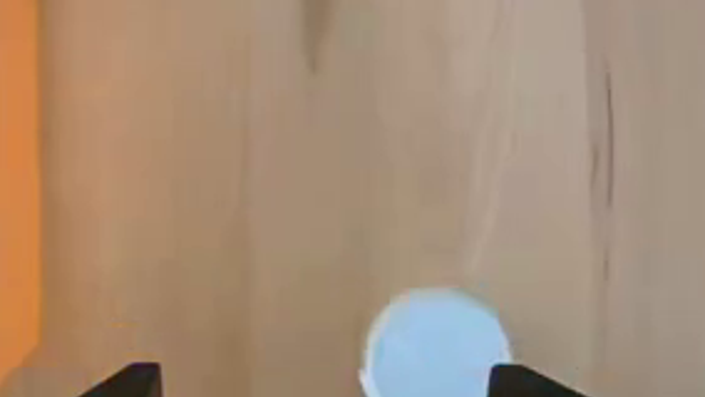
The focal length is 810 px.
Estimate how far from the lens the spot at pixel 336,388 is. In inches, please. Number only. 8
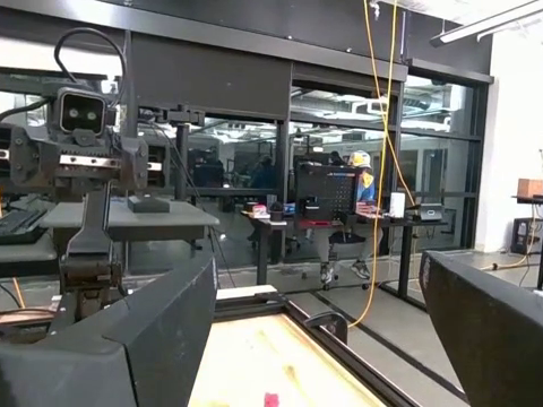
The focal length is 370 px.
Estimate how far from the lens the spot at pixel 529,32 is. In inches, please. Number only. 168
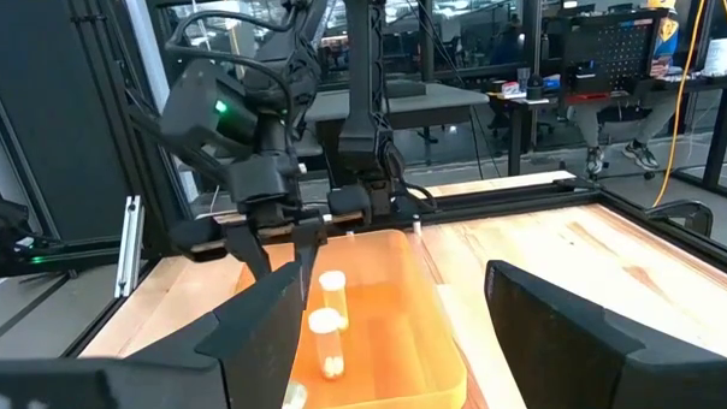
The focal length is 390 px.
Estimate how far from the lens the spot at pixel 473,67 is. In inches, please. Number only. 126
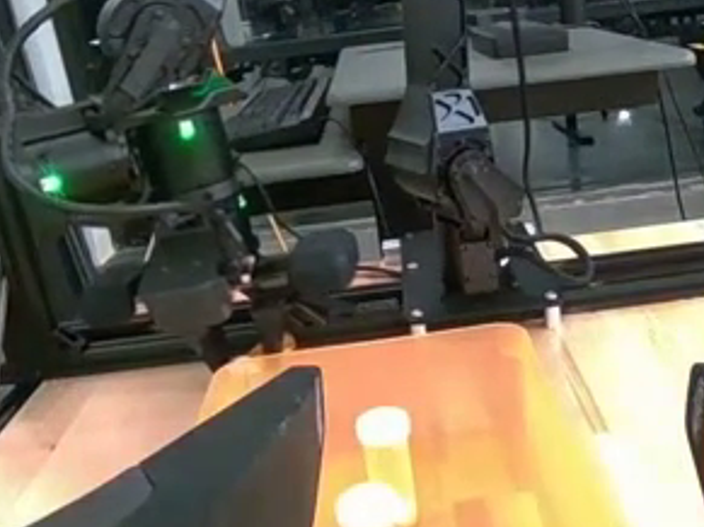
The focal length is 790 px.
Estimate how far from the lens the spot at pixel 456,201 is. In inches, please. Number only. 23
